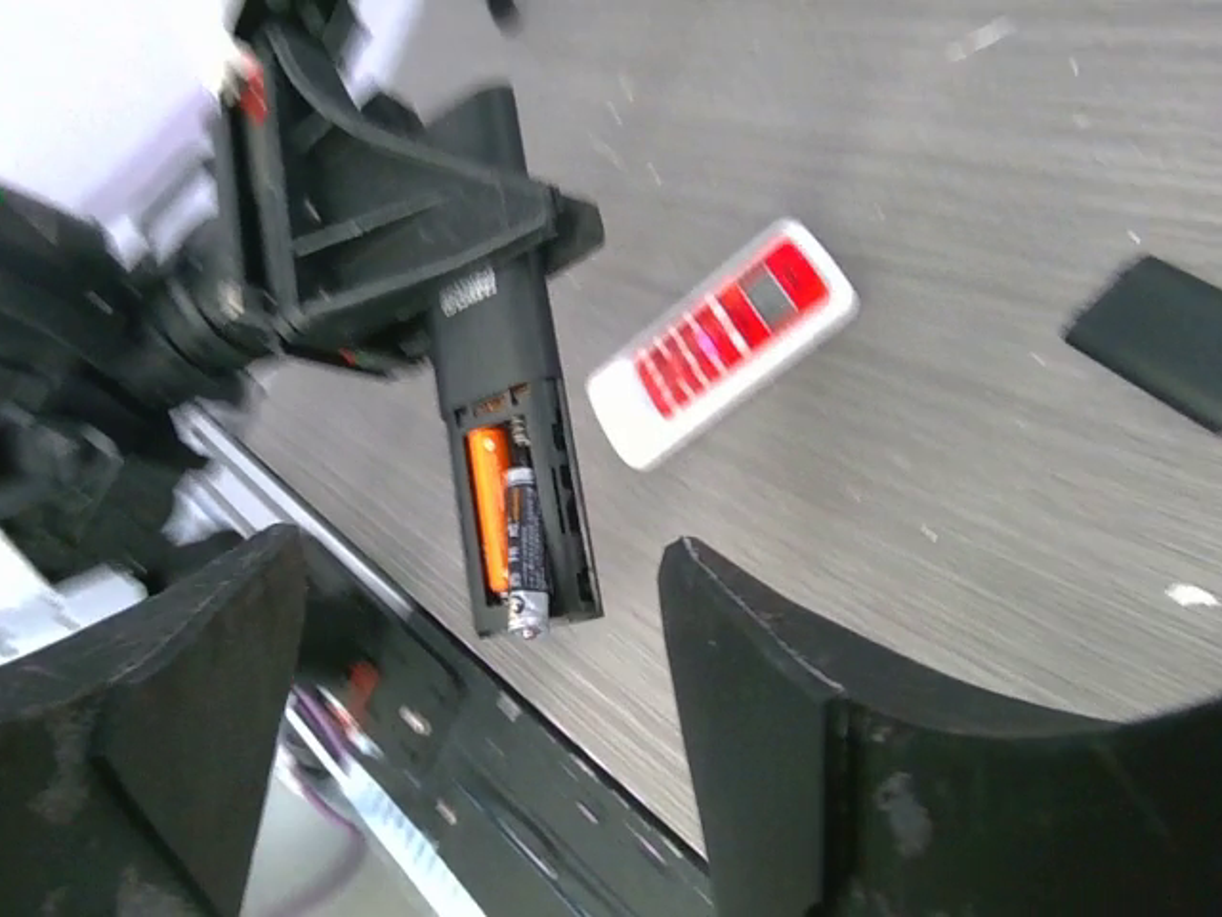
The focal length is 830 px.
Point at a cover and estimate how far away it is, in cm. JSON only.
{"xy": [1188, 341], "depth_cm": 28.1}
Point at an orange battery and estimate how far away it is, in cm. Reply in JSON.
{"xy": [487, 507], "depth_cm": 21.5}
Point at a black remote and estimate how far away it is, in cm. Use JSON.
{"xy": [505, 344], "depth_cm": 21.6}
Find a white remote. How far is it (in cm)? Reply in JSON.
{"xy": [720, 341], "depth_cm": 39.2}
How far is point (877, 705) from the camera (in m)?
0.074
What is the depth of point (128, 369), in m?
0.302
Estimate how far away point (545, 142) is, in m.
0.520
